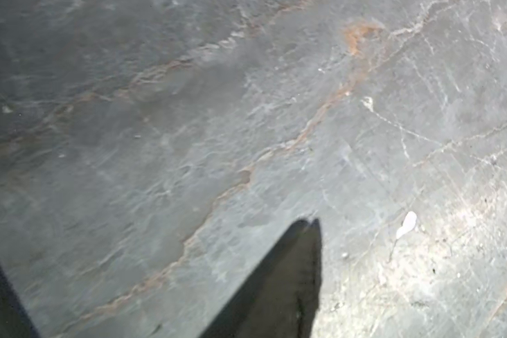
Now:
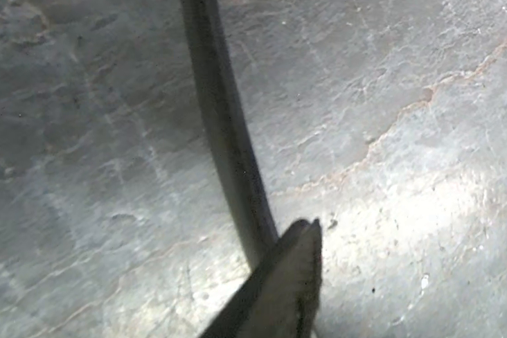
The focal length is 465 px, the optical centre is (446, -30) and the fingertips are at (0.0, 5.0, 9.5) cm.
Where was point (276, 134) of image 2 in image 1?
[73, 261]
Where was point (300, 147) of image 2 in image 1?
[104, 265]
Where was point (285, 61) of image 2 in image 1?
[70, 191]
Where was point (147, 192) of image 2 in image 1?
out of view
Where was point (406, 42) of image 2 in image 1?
[209, 134]
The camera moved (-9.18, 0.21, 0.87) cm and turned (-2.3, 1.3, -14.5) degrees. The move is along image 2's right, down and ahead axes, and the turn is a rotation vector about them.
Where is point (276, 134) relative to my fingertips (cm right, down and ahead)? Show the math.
Match in image 1: (73, 261)
Lens distortion: small
Corrected for the turn = (73, 261) rotated by (2.3, -1.3, 14.5) degrees = (4, 139)
Shift in x = 4 - 276 = -272 px
Pixels from centre = 4 - 446 = -442 px
Depth = (focal length × move right - pixels from centre × move ahead) / shift = (465 × (-9.18) - (-442) × 0.87) / (-272) = (-4268.7 - (-384.54)) / (-272) = -3884.16 / (-272) = 14.3 cm
Right of the camera ≈ -5.2 cm
Down from the camera ≈ 4.7 cm
Offset = (right, down, depth) - fingertips = (-5.2, 4.7, 14.3) - (0.0, 5.0, 9.5) = (-5.2, -0.3, 4.8) cm
Is that point where the fingertips would close? no
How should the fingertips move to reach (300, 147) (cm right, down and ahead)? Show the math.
Match in image 1: (104, 265)
Lens distortion: small
Corrected for the turn = (104, 265) rotated by (2.3, -1.3, 14.5) degrees = (34, 150)
Shift in x = 34 - 300 = -266 px
Pixels from centre = 34 - 446 = -412 px
Depth = (focal length × move right - pixels from centre × move ahead) / shift = (465 × (-9.18) - (-412) × 0.87) / (-266) = (-4268.7 - (-358.44)) / (-266) = -3910.26 / (-266) = 14.7 cm
Right of the camera ≈ -4.6 cm
Down from the camera ≈ 5.2 cm
Offset = (right, down, depth) - fingertips = (-4.6, 5.2, 14.7) - (0.0, 5.0, 9.5) = (-4.6, 0.2, 5.2) cm
Is that point where the fingertips would close? no
